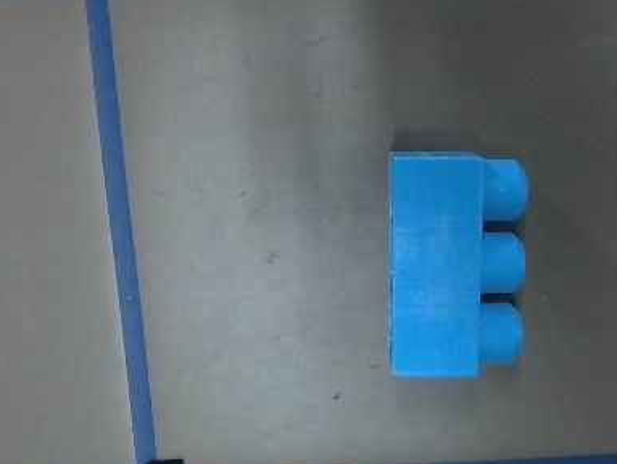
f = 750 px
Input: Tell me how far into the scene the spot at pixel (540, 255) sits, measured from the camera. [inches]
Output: It's roughly 13.4 in from the lens.
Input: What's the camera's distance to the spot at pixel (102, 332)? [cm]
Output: Roughly 36.0 cm.
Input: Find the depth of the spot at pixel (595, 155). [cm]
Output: About 33.0 cm from the camera.
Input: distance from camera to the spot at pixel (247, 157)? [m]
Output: Depth: 0.340 m.
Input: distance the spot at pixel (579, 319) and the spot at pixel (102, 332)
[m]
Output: My estimate is 0.224 m.
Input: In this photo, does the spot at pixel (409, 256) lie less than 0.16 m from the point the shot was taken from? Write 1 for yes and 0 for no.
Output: 0
